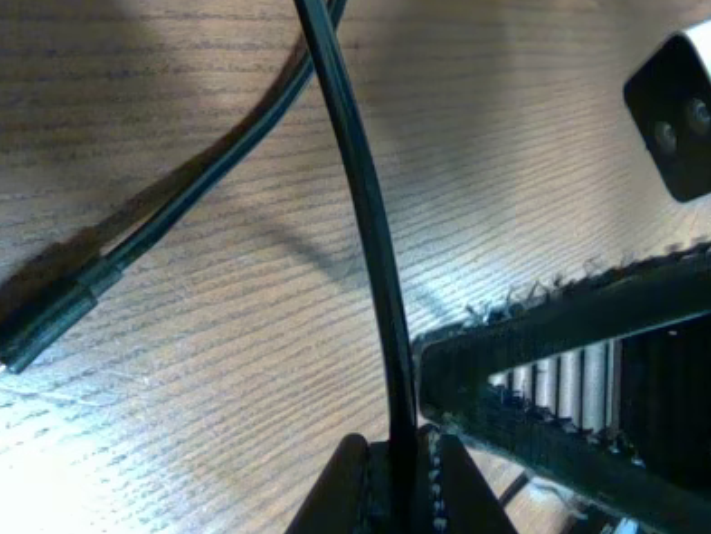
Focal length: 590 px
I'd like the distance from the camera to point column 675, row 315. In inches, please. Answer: 4.1
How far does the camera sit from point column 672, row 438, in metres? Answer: 0.114
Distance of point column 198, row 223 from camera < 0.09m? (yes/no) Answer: no
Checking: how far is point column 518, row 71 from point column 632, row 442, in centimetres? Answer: 15.8
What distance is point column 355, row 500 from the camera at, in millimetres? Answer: 72
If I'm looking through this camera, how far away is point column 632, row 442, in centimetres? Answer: 11.8
